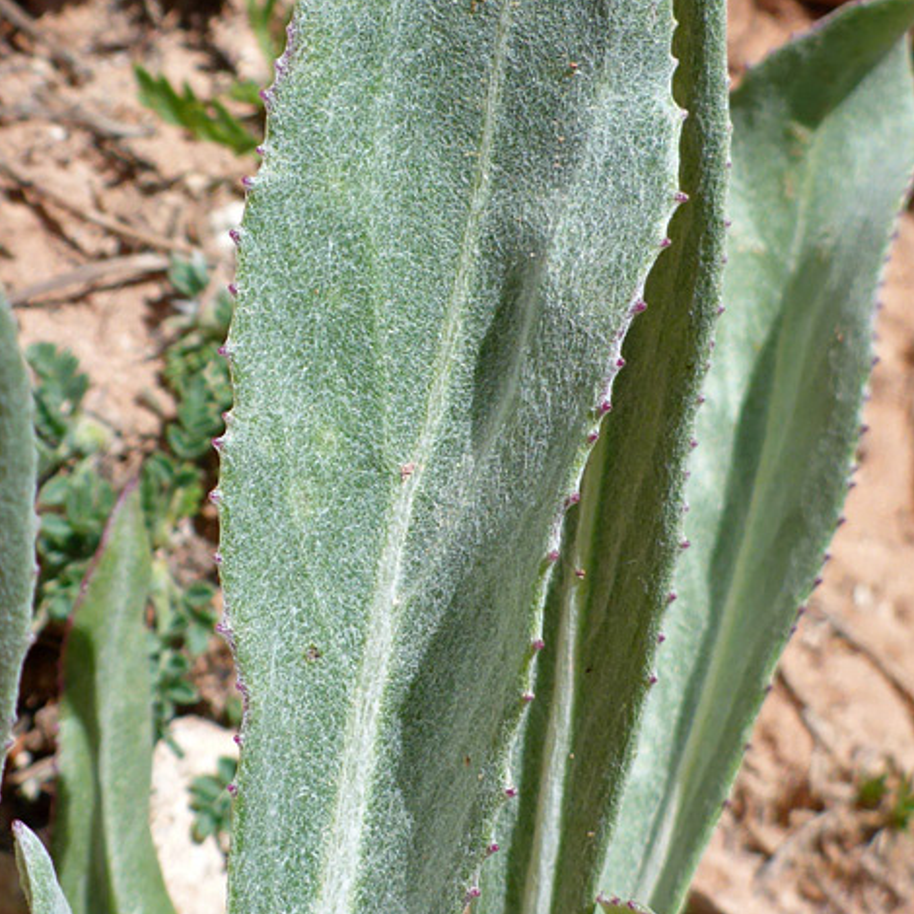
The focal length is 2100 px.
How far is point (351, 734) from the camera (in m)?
0.198
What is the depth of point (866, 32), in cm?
23.8
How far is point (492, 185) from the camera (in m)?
0.200
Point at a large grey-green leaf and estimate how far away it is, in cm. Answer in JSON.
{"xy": [773, 409], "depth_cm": 24.2}
